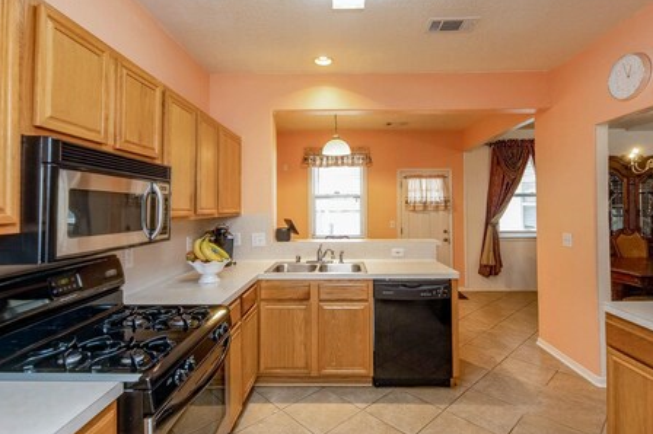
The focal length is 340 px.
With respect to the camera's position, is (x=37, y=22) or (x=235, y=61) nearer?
(x=37, y=22)

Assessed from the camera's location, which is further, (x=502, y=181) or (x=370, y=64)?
(x=502, y=181)

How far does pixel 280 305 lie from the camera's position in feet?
8.66

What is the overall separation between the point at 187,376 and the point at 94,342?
15.0 inches

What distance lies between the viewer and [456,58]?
2.92 metres

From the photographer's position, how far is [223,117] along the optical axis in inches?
127

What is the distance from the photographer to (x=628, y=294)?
140 inches

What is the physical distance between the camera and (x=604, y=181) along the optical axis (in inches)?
105

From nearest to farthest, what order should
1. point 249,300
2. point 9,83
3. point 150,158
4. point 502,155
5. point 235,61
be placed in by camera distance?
point 9,83, point 150,158, point 249,300, point 235,61, point 502,155

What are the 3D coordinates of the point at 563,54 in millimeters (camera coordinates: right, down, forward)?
(1976, -1360, 2854)

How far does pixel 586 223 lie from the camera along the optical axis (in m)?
2.78

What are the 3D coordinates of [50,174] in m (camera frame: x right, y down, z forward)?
(-0.84, -0.13, 1.05)

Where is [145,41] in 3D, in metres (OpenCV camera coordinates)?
(-1.17, -1.14, 2.20)

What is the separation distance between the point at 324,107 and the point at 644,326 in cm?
267

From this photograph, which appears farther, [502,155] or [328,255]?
[502,155]

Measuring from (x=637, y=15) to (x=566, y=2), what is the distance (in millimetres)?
581

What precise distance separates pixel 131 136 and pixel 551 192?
11.3ft

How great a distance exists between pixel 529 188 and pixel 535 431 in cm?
435

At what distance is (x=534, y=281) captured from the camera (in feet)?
18.3

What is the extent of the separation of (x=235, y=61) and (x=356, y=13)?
121 centimetres

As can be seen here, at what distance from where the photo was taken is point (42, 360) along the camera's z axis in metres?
1.14

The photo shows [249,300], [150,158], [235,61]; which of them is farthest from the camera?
[235,61]

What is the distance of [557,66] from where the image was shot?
307 centimetres
